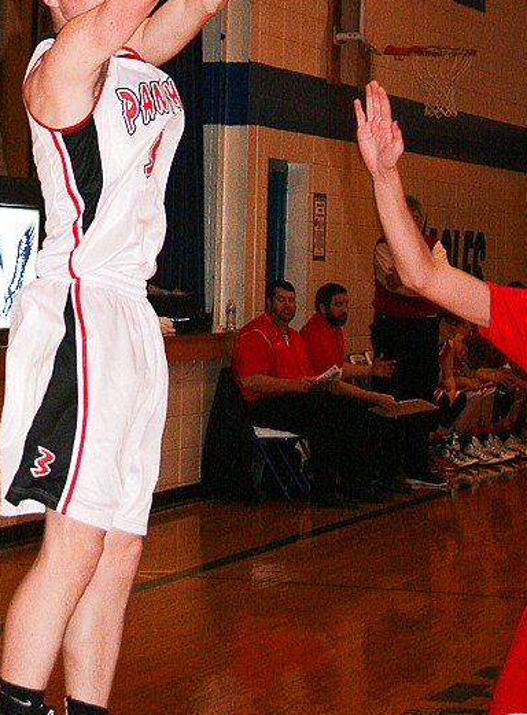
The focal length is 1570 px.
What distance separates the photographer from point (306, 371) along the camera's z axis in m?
9.46

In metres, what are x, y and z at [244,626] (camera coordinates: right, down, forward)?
(-0.07, 1.05, 6.12)

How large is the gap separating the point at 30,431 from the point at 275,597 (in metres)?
3.53

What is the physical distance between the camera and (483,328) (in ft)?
11.2

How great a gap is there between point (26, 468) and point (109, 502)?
0.19m

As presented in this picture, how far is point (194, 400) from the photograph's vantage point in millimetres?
9441

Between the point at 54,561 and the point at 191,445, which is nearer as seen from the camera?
the point at 54,561

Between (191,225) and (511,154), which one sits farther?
(511,154)

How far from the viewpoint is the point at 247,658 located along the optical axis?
5.62m

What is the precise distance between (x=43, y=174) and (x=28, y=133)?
8592 mm

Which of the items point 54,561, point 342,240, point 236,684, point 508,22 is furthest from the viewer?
point 508,22

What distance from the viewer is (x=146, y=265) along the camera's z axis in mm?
3469

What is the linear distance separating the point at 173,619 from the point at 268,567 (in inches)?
47.5

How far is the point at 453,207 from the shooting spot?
1337 cm

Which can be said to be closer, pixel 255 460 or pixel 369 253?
pixel 255 460

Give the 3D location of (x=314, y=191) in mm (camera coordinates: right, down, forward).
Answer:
(353, -1138, 10760)

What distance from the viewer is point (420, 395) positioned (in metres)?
10.1

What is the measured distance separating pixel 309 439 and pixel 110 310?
5920 millimetres

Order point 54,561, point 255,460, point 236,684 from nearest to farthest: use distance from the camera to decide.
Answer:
point 54,561
point 236,684
point 255,460

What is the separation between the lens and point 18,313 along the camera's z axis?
11.1ft

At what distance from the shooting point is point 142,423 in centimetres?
341

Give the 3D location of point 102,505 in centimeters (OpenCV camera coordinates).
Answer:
(-34, 31, 328)

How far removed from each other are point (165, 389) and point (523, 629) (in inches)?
37.2
